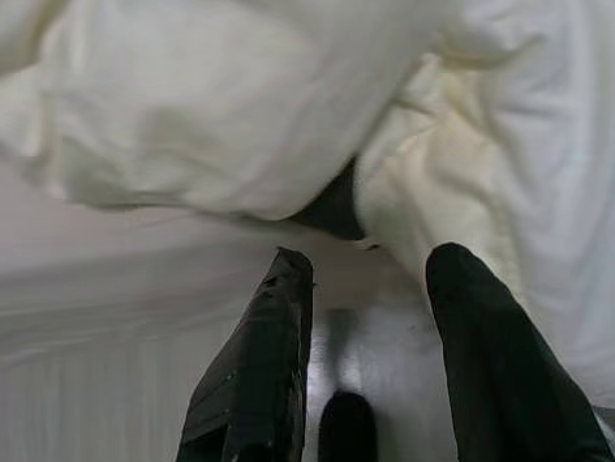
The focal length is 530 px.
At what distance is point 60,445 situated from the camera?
0.623 metres

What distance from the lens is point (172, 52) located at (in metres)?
0.125

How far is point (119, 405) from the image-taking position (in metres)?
0.625

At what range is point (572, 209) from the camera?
0.137m

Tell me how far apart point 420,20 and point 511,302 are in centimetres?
8.4

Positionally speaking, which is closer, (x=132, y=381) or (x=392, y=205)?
(x=392, y=205)

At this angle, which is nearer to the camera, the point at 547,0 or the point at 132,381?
the point at 547,0

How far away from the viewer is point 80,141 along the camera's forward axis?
14.9cm

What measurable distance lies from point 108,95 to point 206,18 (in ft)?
0.107

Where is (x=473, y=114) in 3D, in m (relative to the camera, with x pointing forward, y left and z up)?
(0.146, -0.047, 0.033)

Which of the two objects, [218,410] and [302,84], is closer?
[218,410]

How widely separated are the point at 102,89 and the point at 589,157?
0.128m

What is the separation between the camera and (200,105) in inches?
5.01

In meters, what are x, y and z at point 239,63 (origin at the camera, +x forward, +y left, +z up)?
(0.125, 0.016, 0.040)

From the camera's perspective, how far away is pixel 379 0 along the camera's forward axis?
0.397 feet

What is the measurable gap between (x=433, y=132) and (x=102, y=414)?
1.965 ft

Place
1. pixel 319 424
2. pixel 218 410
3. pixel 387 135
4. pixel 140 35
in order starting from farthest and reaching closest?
pixel 319 424 > pixel 387 135 > pixel 140 35 > pixel 218 410

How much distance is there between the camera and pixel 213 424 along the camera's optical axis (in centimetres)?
6.5

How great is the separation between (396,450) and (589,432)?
60.9cm

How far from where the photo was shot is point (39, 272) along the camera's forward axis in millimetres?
240

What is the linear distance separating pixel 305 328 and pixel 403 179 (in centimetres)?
8.1

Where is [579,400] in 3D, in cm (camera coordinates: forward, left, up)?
(6.6, -3.5, -2.2)

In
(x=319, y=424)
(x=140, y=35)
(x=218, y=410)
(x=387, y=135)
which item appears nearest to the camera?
(x=218, y=410)
